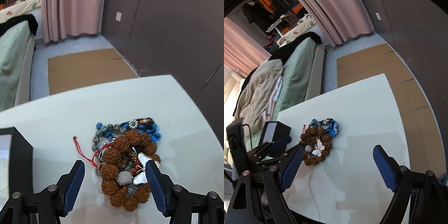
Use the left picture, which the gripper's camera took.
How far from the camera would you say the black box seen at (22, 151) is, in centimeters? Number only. 12.3
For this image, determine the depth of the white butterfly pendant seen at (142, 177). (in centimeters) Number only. 13.7
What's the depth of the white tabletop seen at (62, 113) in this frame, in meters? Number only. 0.200
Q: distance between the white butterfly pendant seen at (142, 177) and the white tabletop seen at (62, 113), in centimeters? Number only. 15.2
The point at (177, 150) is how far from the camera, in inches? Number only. 7.1
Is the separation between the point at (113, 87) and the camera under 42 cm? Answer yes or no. Yes.
